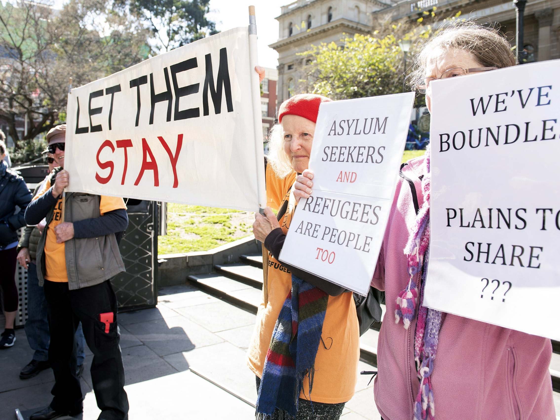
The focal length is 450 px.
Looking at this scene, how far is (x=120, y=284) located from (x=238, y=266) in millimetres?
2283

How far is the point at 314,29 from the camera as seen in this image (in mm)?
48062

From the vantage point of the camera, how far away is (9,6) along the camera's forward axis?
18.4 meters

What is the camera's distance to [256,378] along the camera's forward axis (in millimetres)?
2010

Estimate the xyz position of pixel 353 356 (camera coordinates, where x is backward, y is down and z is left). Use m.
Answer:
(-1.84, 0.60, -0.30)

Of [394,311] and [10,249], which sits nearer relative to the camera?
[394,311]

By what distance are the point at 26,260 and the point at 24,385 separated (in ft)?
3.52

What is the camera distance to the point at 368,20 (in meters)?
45.9

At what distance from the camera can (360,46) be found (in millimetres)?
18766

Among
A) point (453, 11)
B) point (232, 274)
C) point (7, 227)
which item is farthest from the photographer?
point (453, 11)

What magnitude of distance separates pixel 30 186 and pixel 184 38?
32.3 m

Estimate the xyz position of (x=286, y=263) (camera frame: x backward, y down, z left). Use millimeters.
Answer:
(-1681, 200, -25)

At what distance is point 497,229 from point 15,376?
4009 mm

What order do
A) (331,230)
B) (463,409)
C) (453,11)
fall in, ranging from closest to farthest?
(463,409) → (331,230) → (453,11)

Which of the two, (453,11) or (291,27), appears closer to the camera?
(453,11)

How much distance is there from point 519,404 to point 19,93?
21.6m

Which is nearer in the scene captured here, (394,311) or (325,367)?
(394,311)

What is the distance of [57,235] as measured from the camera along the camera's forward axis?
2.70 m

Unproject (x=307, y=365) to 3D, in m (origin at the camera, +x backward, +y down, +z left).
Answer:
(-1.70, 0.59, -0.10)

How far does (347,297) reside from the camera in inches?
72.7

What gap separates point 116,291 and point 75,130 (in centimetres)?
294

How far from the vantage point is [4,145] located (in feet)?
13.8

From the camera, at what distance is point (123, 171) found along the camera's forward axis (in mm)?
2455
